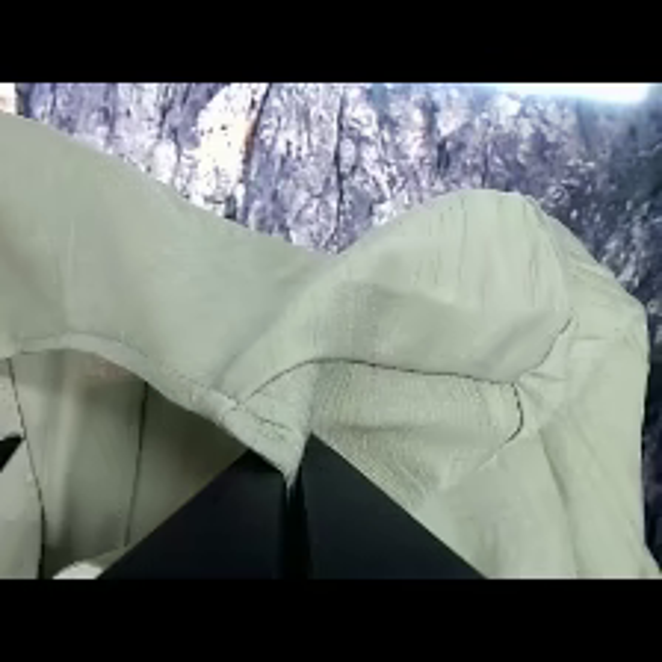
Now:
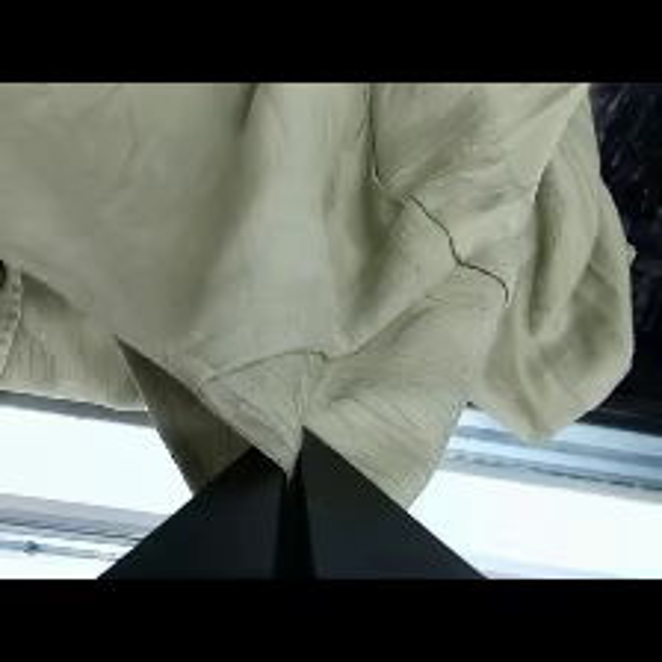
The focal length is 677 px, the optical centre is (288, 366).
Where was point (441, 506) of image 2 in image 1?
out of view
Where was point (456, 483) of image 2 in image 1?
out of view
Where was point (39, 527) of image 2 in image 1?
out of view
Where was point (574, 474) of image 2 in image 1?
out of view
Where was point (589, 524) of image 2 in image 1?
out of view
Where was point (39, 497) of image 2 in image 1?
out of view
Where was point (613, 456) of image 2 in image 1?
out of view
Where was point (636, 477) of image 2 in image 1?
out of view
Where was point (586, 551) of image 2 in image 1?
out of view
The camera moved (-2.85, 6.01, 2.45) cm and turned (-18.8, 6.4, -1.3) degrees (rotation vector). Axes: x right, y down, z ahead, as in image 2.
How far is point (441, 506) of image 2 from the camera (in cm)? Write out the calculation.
Match in image 1: out of view, so can't triangulate
Depth by eye: about 44.6 cm
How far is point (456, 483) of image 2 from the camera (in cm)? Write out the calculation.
Match in image 1: out of view, so can't triangulate
Depth by eye: about 44.0 cm
